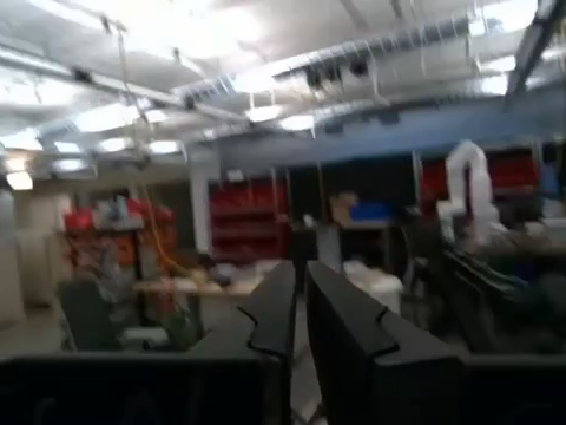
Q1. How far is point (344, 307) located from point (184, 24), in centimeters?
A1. About 336.0 cm, straight-line.

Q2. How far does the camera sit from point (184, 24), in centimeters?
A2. Its depth is about 297.8 cm.

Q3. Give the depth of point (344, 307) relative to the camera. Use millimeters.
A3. 76 mm from the camera.

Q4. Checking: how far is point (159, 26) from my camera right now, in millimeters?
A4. 2967 mm, roughly.

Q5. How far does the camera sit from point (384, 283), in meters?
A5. The depth is 2.378 m.

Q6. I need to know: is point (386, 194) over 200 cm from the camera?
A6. Yes

